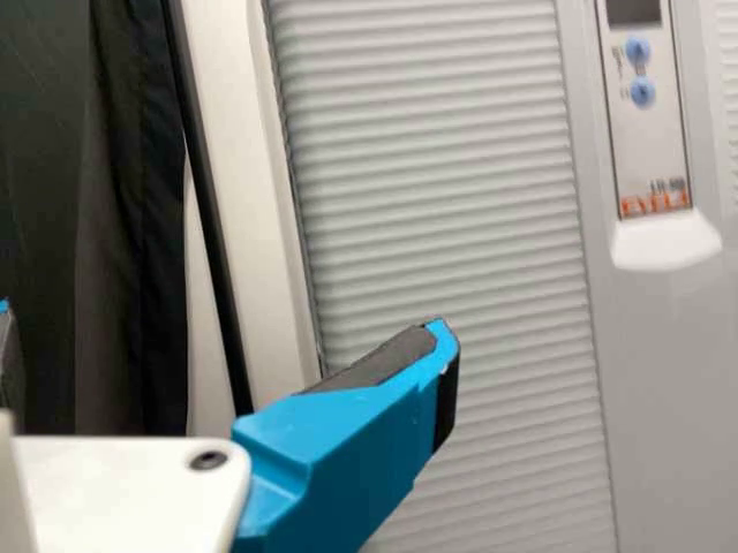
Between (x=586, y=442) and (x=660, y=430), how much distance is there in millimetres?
38

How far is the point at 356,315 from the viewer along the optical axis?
22.6cm

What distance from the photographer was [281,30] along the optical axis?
8.60 inches

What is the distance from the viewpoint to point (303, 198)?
22.2 cm

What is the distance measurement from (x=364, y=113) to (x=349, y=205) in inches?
1.57

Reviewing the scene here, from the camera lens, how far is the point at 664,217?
24.9 centimetres

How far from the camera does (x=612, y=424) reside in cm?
24.6

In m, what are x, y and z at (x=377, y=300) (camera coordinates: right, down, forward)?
(0.005, 0.012, 0.227)

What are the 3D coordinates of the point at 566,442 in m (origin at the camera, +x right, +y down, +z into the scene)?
(0.094, 0.080, 0.244)

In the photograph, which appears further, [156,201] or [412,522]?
[156,201]

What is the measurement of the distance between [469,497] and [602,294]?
0.366ft

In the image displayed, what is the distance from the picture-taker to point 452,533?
0.238 meters

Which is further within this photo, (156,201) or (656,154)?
(156,201)

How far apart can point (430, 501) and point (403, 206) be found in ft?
0.438

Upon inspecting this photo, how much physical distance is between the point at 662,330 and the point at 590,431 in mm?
59

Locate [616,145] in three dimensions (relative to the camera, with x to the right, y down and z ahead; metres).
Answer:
(0.117, -0.059, 0.244)

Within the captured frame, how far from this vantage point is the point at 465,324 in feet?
0.766

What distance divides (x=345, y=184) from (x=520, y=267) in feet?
0.288

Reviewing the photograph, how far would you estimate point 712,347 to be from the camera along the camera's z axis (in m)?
0.253

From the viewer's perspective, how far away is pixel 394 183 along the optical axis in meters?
0.225

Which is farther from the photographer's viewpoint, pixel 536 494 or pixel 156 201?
pixel 156 201
